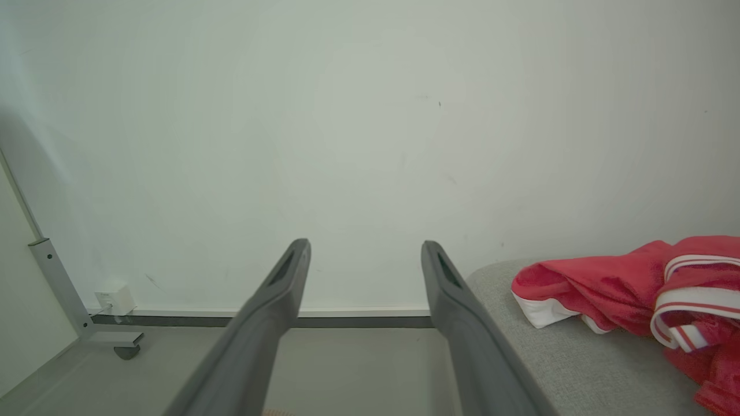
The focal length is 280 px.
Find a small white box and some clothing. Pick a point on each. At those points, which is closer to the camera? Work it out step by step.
Small white box: pixel (117, 296), depth: about 86.0 cm
Clothing: pixel (659, 290), depth: about 22.1 cm
Comparison: 22.1 < 86.0
Answer: clothing
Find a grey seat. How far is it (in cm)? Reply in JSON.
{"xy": [605, 374], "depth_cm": 24.6}
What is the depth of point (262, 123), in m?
0.65
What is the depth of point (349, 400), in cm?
63.3
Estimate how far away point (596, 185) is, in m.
0.61
